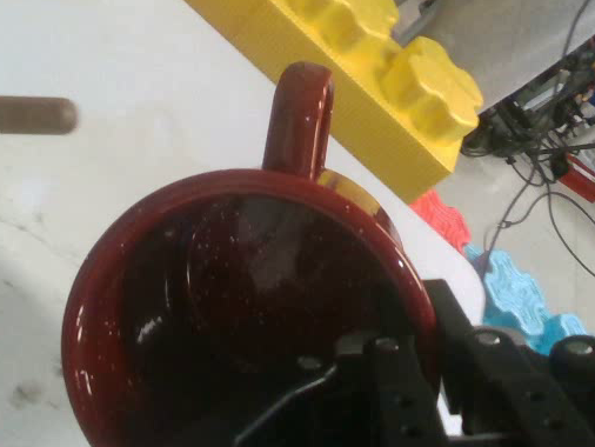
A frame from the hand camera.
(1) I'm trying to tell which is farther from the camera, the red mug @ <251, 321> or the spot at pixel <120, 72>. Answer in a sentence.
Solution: I think the spot at pixel <120, 72>.
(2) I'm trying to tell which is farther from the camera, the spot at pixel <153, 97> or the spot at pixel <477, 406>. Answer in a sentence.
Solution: I think the spot at pixel <153, 97>.
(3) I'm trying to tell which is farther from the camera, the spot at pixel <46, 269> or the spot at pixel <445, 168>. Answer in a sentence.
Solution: I think the spot at pixel <445, 168>.
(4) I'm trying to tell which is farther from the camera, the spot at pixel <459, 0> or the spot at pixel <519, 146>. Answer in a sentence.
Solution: I think the spot at pixel <519, 146>.
